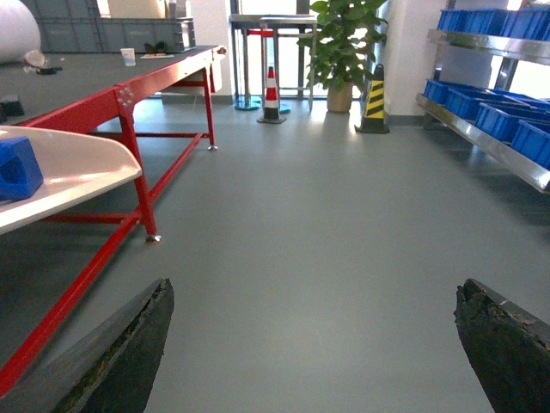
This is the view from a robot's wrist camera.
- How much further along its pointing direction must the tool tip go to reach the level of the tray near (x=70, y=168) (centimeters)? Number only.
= 22
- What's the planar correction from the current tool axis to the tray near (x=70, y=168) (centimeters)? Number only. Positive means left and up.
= +21, -5
